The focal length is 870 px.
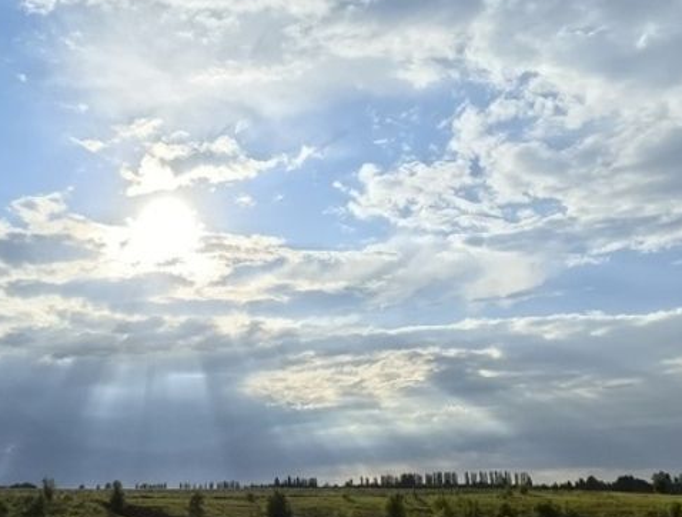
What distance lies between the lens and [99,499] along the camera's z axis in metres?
76.2

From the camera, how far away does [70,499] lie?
73.5 m

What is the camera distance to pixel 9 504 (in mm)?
68455

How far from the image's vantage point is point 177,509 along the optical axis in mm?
76422

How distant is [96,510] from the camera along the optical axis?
6908 cm

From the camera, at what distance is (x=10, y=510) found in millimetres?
65726

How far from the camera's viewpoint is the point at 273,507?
3106 inches
